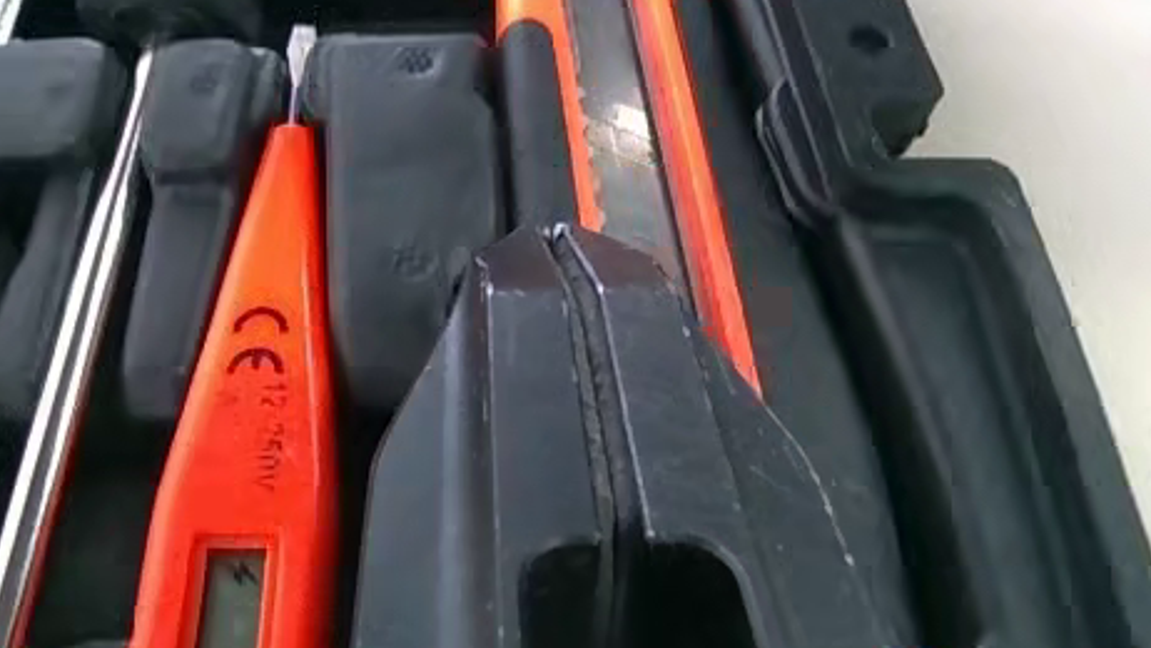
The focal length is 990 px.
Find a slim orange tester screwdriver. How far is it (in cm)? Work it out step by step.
Location: (255, 459)
Edge pixels: (167, 458), (337, 486)
Apparent size = √((337 - 167)² + (486 - 458)²) = 172 px
Real size ≈ 1.7 cm
Distance = focal length × real size / apparent size = 990 × 1.7 / 172 = 9.8 cm
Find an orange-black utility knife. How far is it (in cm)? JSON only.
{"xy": [611, 85], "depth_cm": 12.3}
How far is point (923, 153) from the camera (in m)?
0.141
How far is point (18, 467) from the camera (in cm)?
9.8
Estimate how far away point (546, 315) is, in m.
0.074
